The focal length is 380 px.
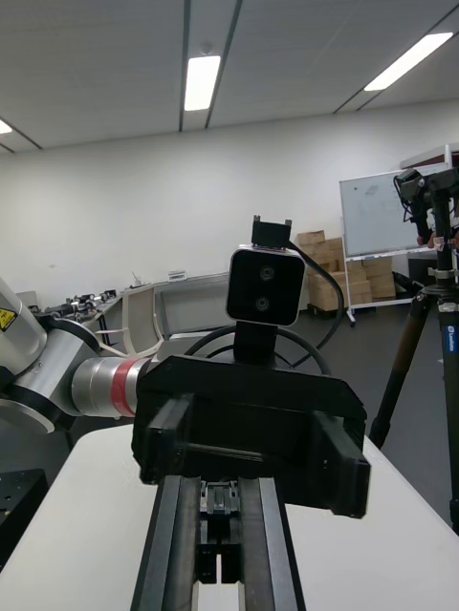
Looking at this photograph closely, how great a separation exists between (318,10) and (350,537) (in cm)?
339.0

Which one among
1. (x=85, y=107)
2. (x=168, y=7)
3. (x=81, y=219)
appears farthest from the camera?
(x=81, y=219)

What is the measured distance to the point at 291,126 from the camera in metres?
4.87

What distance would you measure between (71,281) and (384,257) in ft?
13.18

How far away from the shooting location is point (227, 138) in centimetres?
480.5

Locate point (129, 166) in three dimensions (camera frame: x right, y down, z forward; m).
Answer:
(-1.191, -1.768, 4.719)

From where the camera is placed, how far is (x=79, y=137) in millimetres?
4451

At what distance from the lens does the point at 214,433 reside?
0.628 ft

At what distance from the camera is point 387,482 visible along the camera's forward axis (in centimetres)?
68.0

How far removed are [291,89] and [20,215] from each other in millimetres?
3530

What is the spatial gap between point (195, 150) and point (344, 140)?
1.98m

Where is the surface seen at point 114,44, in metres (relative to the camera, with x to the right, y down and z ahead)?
(-0.811, -1.942, 2.745)

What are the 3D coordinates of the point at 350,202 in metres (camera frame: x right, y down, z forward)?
(1.489, -1.226, 4.419)

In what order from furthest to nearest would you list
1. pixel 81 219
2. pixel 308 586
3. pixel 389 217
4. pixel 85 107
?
pixel 81 219
pixel 389 217
pixel 85 107
pixel 308 586

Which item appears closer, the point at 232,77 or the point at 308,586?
the point at 308,586

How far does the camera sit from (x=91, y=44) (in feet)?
8.86

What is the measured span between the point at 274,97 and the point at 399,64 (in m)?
1.29

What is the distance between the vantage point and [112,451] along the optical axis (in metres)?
0.95

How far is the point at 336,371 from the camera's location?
3.19 metres

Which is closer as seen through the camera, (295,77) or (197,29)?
(197,29)

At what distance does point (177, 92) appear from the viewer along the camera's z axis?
3.68 metres

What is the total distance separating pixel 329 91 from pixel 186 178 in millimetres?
1936

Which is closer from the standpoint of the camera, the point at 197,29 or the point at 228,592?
the point at 228,592
